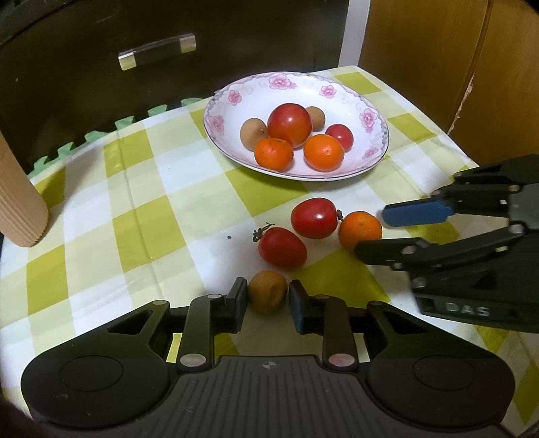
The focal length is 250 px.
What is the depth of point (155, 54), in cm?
21.3
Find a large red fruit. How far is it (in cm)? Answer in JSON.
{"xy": [289, 122], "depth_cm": 20.7}
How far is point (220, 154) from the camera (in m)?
0.239
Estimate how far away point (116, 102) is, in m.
0.247
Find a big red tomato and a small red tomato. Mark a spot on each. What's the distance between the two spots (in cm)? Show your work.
Big red tomato: pixel (281, 248), depth: about 16.6 cm
Small red tomato: pixel (337, 131), depth: about 22.2 cm
Gap in the image plane: about 12.0 cm
Depth gap = 22.2 - 16.6 = 5.6 cm
Distance = sqrt(gap in the image plane^2 + depth gap^2) = sqrt(12.0^2 + 5.6^2) = 13.2 cm
